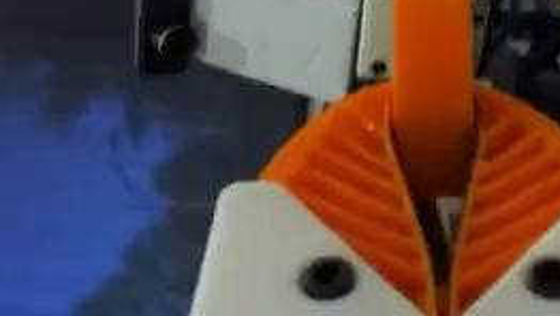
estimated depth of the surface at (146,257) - 2.6 m.
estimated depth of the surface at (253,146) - 2.9 m.
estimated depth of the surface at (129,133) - 3.0 m.
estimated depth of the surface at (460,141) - 0.2 m.
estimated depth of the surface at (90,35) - 3.3 m.
